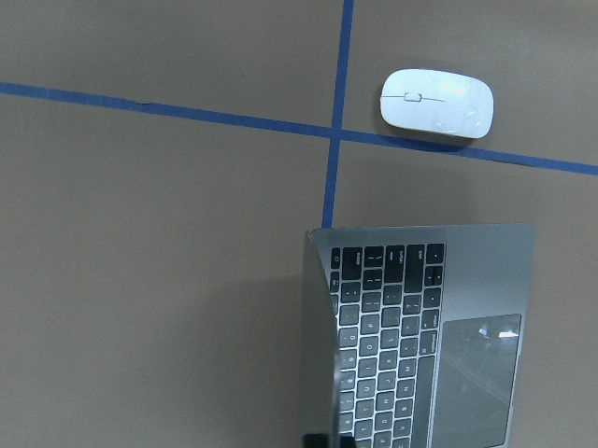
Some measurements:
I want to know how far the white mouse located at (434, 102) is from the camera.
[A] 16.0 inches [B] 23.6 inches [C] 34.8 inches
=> [A]
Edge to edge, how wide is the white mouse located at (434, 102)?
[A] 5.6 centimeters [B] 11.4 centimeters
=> [A]
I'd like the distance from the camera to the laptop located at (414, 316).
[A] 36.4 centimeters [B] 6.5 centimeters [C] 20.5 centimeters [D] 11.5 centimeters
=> [A]
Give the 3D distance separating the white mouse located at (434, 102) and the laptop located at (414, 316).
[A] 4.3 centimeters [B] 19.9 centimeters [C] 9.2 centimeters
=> [B]
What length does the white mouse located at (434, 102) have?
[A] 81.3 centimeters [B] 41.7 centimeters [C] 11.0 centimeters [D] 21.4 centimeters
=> [C]
